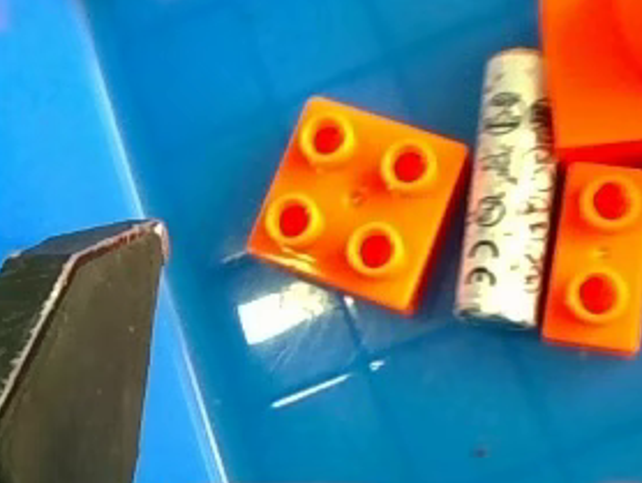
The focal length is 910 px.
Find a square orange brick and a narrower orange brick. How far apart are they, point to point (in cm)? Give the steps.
Square orange brick: at (356, 202), depth ≈ 15.6 cm
Narrower orange brick: at (603, 259), depth ≈ 14.8 cm
Difference in the image plane ≈ 4.1 cm
Depth difference = 15.6 - 14.8 = 0.8 cm
Straight-line distance = sqrt(difference in the image plane^2 + depth difference^2) = sqrt(4.1^2 + 0.8^2) = 4.2 cm
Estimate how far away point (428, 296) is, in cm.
16.1
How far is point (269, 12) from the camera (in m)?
0.182
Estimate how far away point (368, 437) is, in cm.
15.7
